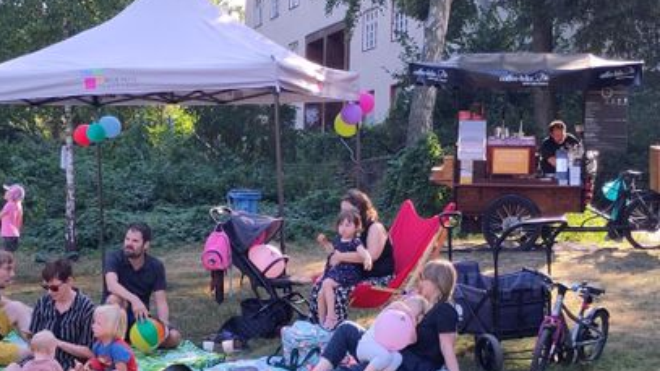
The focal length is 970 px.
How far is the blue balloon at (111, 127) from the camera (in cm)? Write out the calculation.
Edges: (105, 115), (115, 137)
Physical size ≈ 26.0 cm
Size in the image = √((115 − 105)² + (137 − 115)²) = 24 px
Distance from the camera = focal length × physical size ÷ size in the image = 970 × 26.0 ÷ 24 = 1050.8 cm
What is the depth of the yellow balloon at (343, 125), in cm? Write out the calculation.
Edges: (334, 119), (355, 134)
Physical size ≈ 29.7 cm
Size in the image = √((355 − 334)² + (134 − 119)²) = 26 px
Distance from the camera = focal length × physical size ÷ size in the image = 970 × 29.7 ÷ 26 = 1108.0 cm
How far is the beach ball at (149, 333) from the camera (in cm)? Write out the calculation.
Edges: (128, 335), (166, 335)
Physical size ≈ 27.6 cm
Size in the image = 166 − 128 = 38 px
Distance from the camera = focal length × physical size ÷ size in the image = 970 × 27.6 ÷ 38 = 704.5 cm
